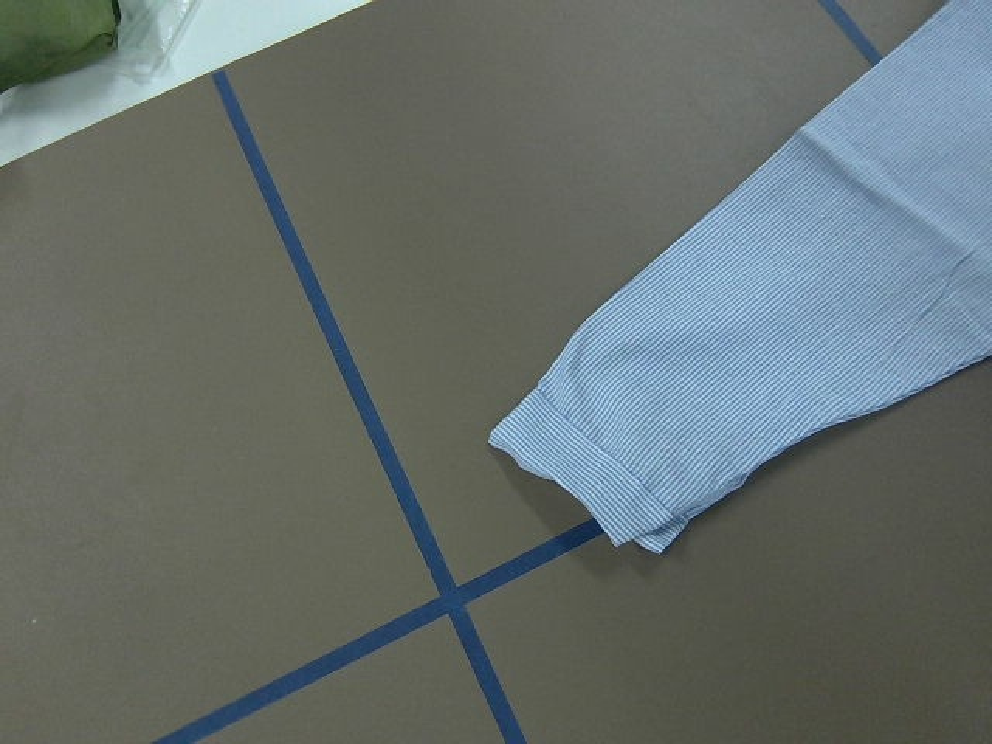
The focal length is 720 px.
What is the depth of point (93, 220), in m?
0.48
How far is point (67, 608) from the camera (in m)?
0.41
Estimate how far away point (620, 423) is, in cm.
41.0
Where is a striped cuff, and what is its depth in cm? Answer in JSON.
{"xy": [543, 440], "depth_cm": 40.9}
